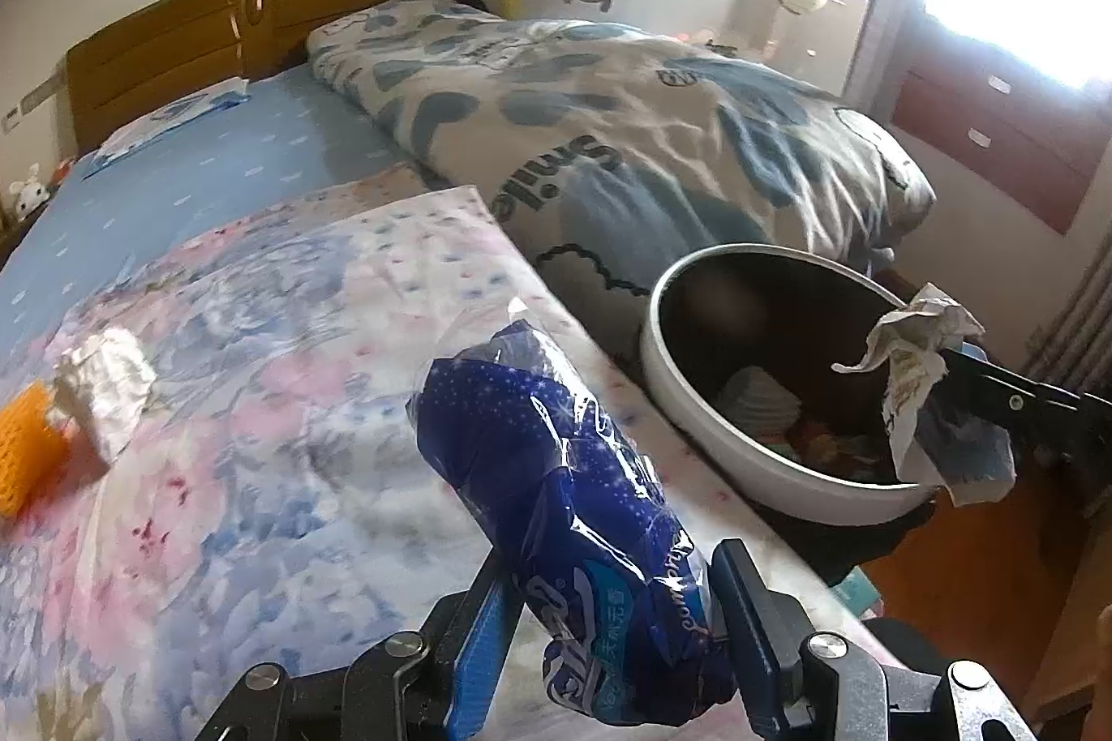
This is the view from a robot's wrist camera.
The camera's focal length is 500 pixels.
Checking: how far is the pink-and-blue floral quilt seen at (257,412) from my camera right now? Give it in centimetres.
21.3

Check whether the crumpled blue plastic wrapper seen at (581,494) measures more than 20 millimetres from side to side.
yes

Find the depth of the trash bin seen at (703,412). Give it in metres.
0.216

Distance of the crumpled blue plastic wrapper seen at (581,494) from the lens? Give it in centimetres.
10.7

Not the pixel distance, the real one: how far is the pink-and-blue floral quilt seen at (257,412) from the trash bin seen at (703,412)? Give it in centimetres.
22.4

